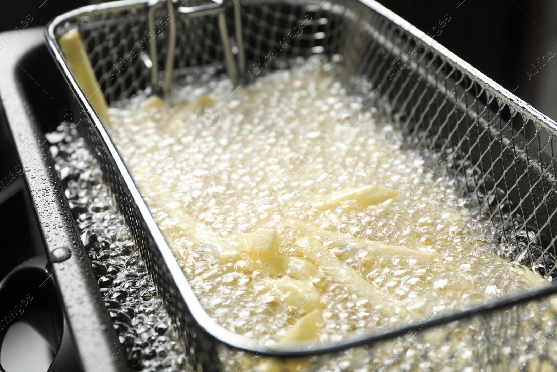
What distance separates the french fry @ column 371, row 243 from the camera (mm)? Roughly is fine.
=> 295 mm.
